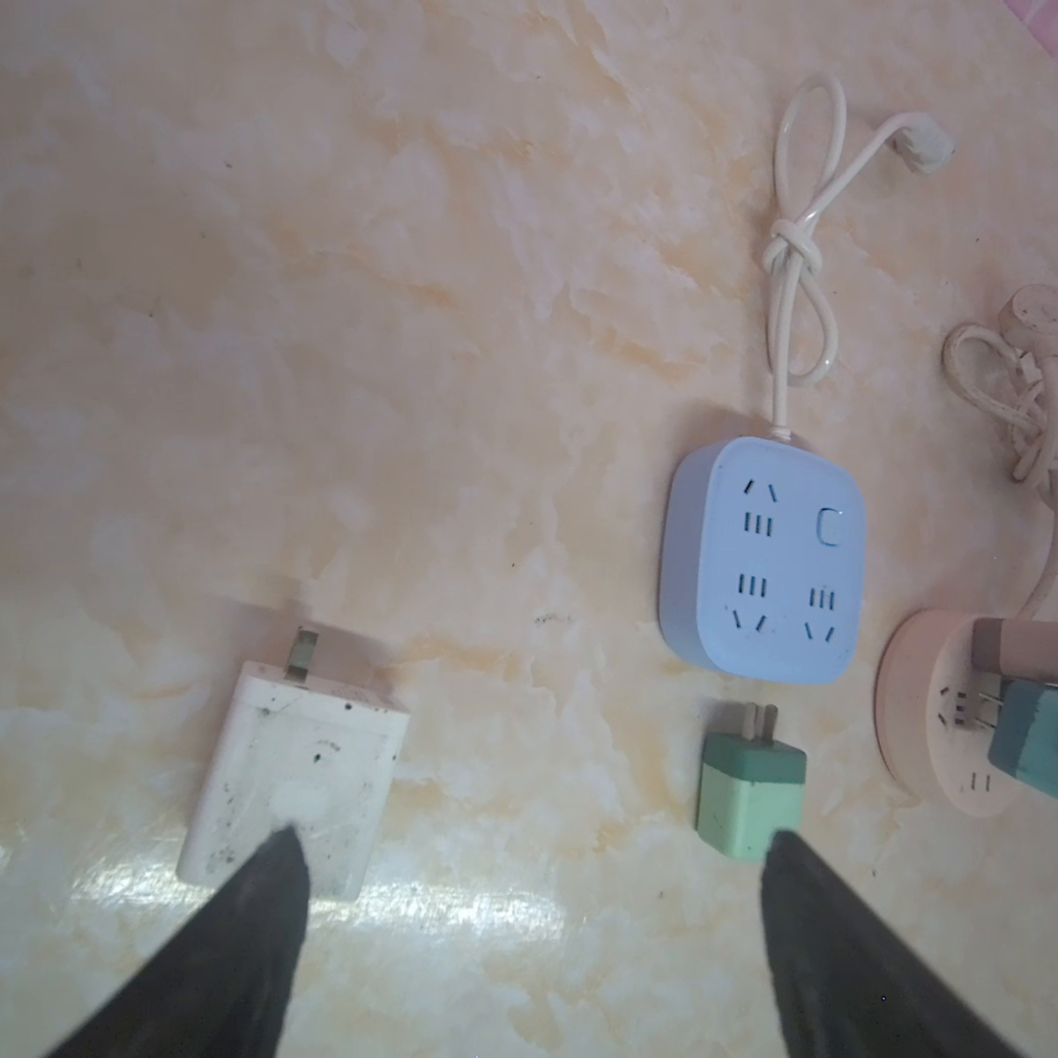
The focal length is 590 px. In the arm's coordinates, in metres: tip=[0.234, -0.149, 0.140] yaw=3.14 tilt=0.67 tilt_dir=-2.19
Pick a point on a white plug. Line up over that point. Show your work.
White plug: at (301, 750)
Where the gripper would land: (384, 721)
Error right in the image ≈ -0.024 m
Error up in the image ≈ -0.006 m
Image right, in the arm's axes = (cos(yaw), sin(yaw)) = (cos(3.14), sin(3.14)) = (-1.000, 0.002)
Image up, in the arm's axes = (-sin(yaw), cos(yaw)) = (-0.002, -1.000)
Move = error right × image right + error up × image up = -0.024 × (-1.000, 0.002) + (-0.006) × (-0.002, -1.000) = (0.024, 0.006) m
Target = tip + move = (0.234, -0.149) + (0.024, 0.006) = (0.258, -0.143) m
Length of the move = √(0.024² + 0.006²) = 0.025 m
Lined up already (within 0.02 m)? 0.025 ≥ 0.02, so no
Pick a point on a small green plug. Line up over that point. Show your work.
Small green plug: at (750, 787)
Where the gripper would land: (384, 721)
Error right in the image ≈ 0.157 m
Error up in the image ≈ -0.043 m
Image right, in the arm's axes = (cos(yaw), sin(yaw)) = (cos(3.14), sin(3.14)) = (-1.000, 0.002)
Image up, in the arm's axes = (-sin(yaw), cos(yaw)) = (-0.002, -1.000)
Move = error right × image right + error up × image up = 0.157 × (-1.000, 0.002) + (-0.043) × (-0.002, -1.000) = (-0.157, 0.043) m
Target = tip + move = (0.234, -0.149) + (-0.157, 0.043) = (0.077, -0.106) m
Length of the move = √((-0.157)² + 0.043²) = 0.163 m
Lined up already (within 0.02 m)? 0.163 ≥ 0.02, so no
